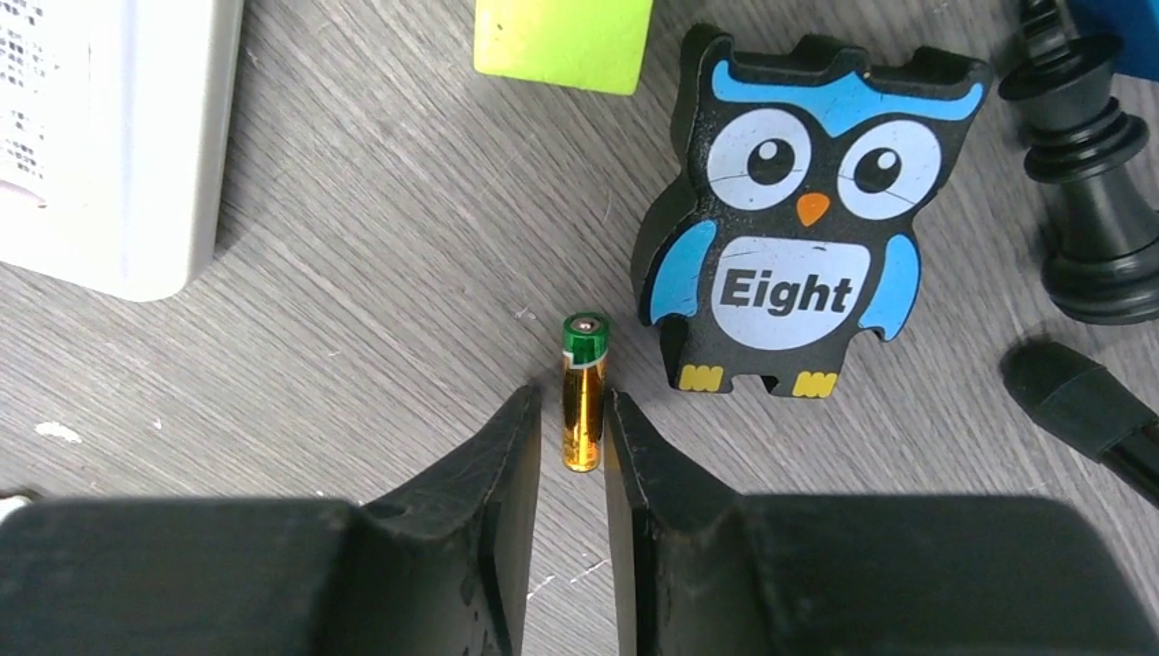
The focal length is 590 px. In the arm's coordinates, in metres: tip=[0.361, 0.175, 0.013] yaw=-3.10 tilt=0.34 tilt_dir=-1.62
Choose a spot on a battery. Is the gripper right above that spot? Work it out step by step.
Battery: at (585, 327)
Going straight down, the gripper lands at: (570, 396)
Offset right in the image ≈ 0.004 m
Offset up in the image ≈ 0.023 m
Image right, in the arm's axes = (cos(yaw), sin(yaw)) = (cos(-3.10), sin(-3.10)) = (-0.999, -0.042)
Image up, in the arm's axes = (-sin(yaw), cos(yaw)) = (0.042, -0.999)
Move = offset right * image right + offset up * image up = 0.004 * (-0.999, -0.042) + 0.023 * (0.042, -0.999) = (-0.003, -0.023) m
Target = tip + move = (0.361, 0.175) + (-0.003, -0.023) = (0.358, 0.152) m
Distance to move = sqrt((-0.003)^2 + (-0.023)^2) = 0.023 m
Lined up (within 0.02 m)? 0.023 >= 0.02, so no
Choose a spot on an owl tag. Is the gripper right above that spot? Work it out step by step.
Owl tag: at (819, 137)
Going straight down, the gripper lands at: (570, 396)
Offset right in the image ≈ 0.042 m
Offset up in the image ≈ 0.069 m
Image right, in the arm's axes = (cos(yaw), sin(yaw)) = (cos(-3.10), sin(-3.10)) = (-0.999, -0.042)
Image up, in the arm's axes = (-sin(yaw), cos(yaw)) = (0.042, -0.999)
Move = offset right * image right + offset up * image up = 0.042 * (-0.999, -0.042) + 0.069 * (0.042, -0.999) = (-0.039, -0.071) m
Target = tip + move = (0.361, 0.175) + (-0.039, -0.071) = (0.322, 0.104) m
Distance to move = sqrt((-0.039)^2 + (-0.071)^2) = 0.081 m
Lined up (within 0.02 m)? 0.081 >= 0.02, so no
